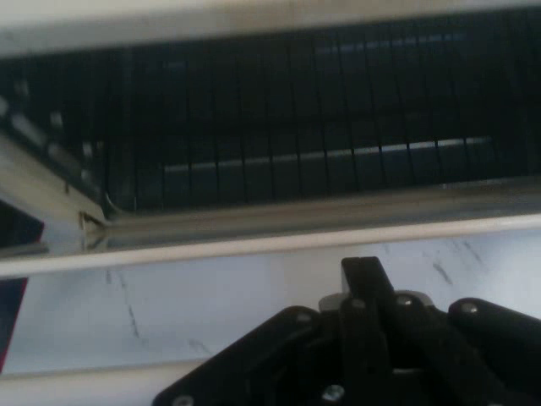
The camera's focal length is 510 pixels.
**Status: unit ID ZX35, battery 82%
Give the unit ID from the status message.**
ZX35

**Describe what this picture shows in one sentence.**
A black gripper is in front of a pale, scuffed surface and a light-framed appliance with a dark interior containing a wire rack.

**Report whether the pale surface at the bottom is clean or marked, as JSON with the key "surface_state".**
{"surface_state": "marked"}

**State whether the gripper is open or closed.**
It looks closed

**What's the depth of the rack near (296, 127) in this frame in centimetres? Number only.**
48.5

